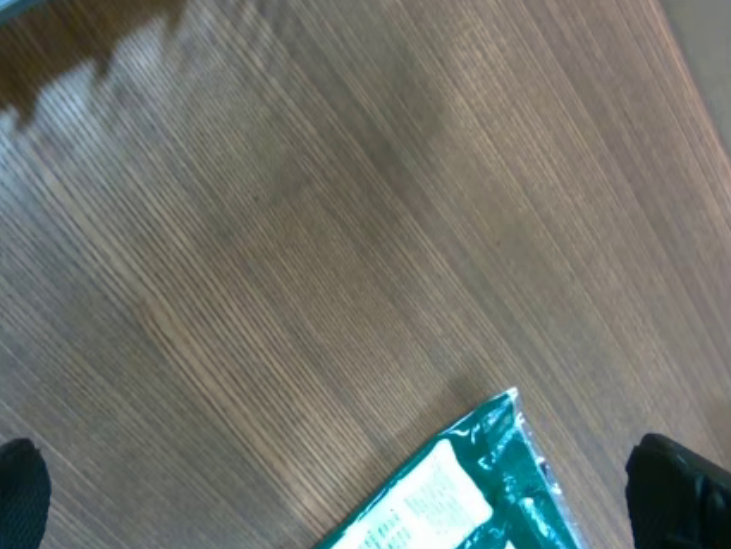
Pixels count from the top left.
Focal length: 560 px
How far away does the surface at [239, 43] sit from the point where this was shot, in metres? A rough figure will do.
About 0.25 m.

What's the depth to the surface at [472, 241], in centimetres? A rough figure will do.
About 31 cm.

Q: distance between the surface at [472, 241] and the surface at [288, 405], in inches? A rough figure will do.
About 5 in.

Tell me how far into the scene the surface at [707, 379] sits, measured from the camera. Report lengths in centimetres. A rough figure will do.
About 40 cm.

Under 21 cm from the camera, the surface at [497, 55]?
Nope.

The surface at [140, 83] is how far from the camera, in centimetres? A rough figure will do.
About 23 cm.

